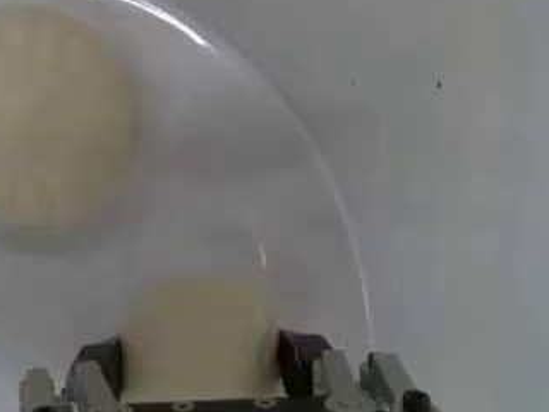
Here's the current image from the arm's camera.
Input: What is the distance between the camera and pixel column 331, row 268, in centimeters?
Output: 27 centimeters
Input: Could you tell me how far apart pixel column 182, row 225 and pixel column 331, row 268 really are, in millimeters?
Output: 73 millimeters
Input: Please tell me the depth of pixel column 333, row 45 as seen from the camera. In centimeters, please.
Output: 29 centimeters
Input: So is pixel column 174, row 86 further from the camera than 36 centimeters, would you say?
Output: No
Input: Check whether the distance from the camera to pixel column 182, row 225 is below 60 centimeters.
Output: Yes
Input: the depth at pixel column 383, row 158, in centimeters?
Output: 30 centimeters
